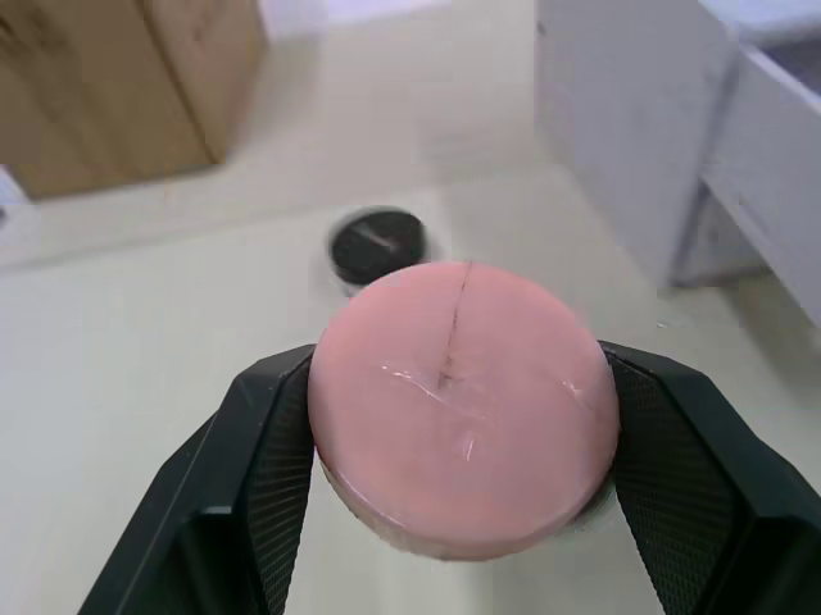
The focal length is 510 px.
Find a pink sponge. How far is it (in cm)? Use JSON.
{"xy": [463, 402], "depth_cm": 7.9}
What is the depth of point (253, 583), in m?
0.06
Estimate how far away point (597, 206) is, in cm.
28.8
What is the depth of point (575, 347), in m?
0.09
